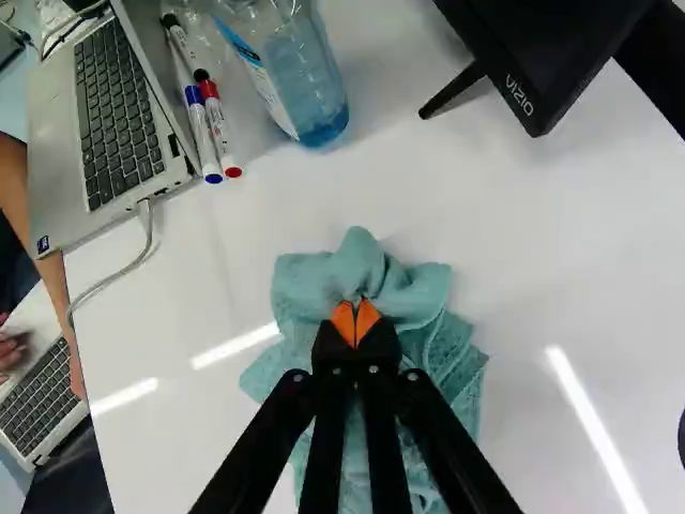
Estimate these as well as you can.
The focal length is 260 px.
**Question:** How much depth separates pixel (113,92) from pixel (84,457)?
**Answer:** 0.123 metres

**Question:** In this picture, how far from the camera is pixel (152,125)?
**Answer:** 0.275 metres

**Question:** Next, the distance between pixel (551,450) and pixel (152,125).
**Answer:** 0.469 metres

**Question:** Check which of pixel (551,450) and pixel (546,79) is farther from the camera.
**Answer:** pixel (551,450)

